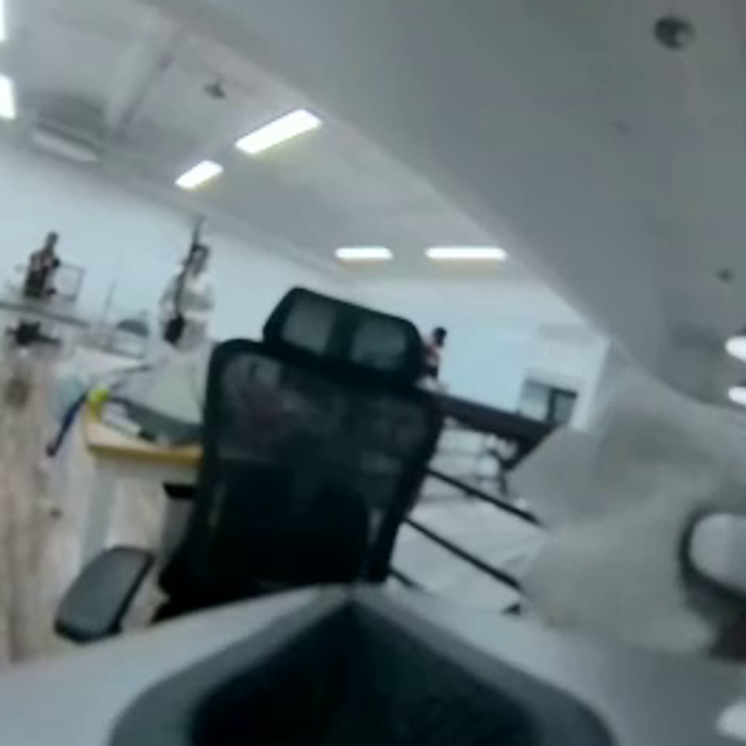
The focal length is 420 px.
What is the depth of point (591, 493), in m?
0.16
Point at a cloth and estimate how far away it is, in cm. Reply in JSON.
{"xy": [617, 493], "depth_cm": 15.2}
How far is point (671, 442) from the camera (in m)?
0.14
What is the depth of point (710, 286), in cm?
362.7
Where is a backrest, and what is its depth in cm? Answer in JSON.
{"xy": [317, 447], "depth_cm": 85.8}
